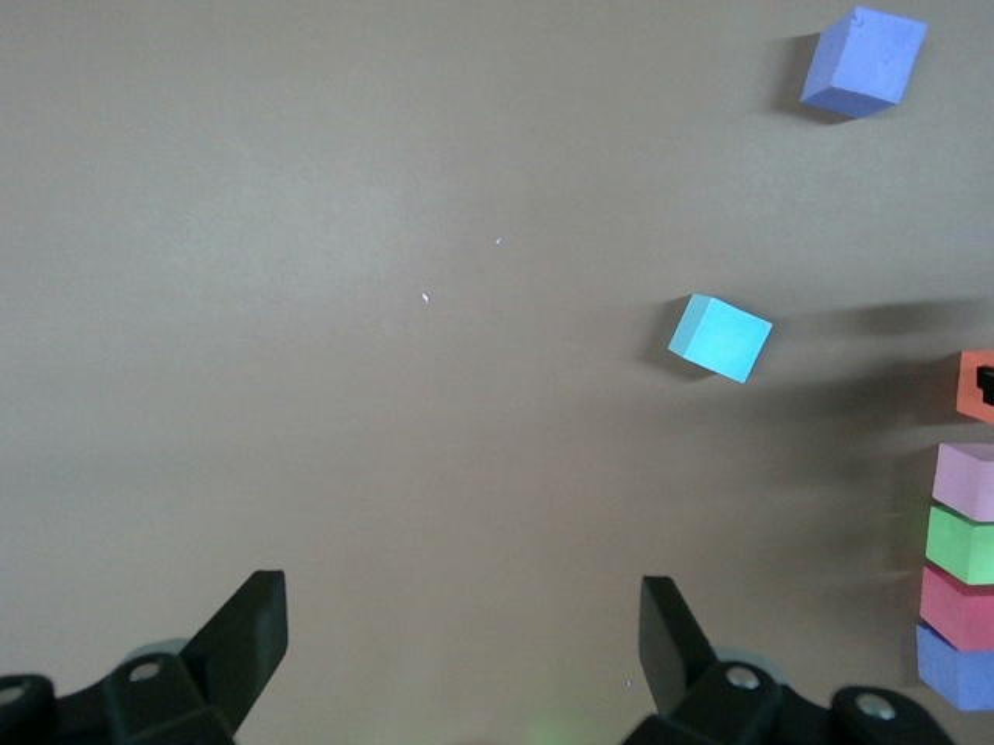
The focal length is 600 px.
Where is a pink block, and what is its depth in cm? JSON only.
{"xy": [966, 480], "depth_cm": 57.6}
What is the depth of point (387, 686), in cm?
67.9
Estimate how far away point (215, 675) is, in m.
0.12
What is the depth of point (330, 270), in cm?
59.0
